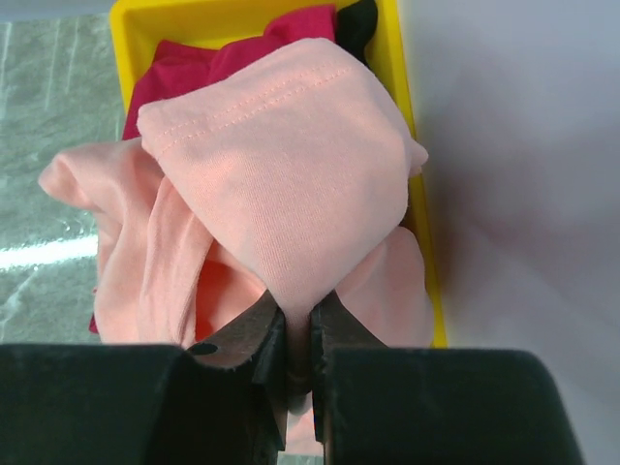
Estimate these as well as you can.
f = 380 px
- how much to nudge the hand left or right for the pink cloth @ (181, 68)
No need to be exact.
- left by 114 millimetres
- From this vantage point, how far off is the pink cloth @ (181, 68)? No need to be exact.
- approximately 327 millimetres
